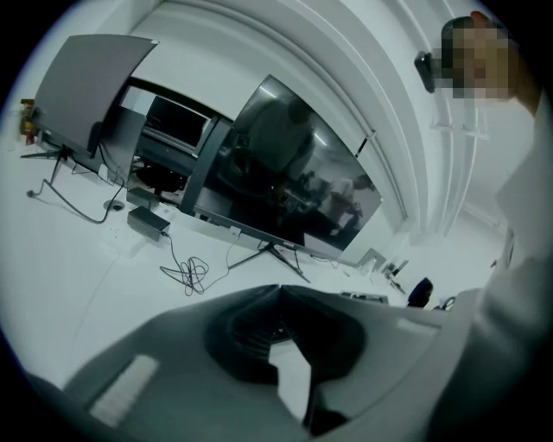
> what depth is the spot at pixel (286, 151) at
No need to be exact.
Its depth is about 29 centimetres.
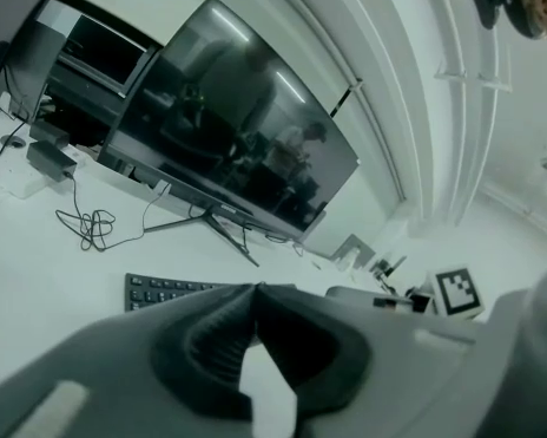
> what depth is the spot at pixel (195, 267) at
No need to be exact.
Its depth is about 35 centimetres.
